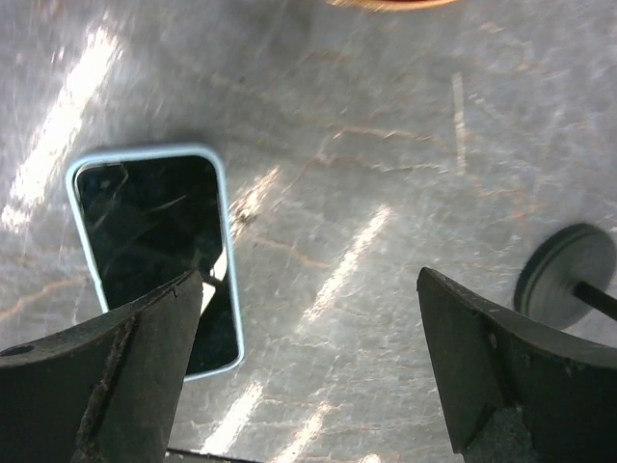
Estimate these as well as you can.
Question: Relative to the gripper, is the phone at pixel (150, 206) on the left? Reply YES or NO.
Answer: YES

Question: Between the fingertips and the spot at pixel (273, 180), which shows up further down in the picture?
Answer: the fingertips

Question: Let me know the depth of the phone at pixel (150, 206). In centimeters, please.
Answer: approximately 20cm

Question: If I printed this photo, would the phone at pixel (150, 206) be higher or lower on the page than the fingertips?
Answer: higher

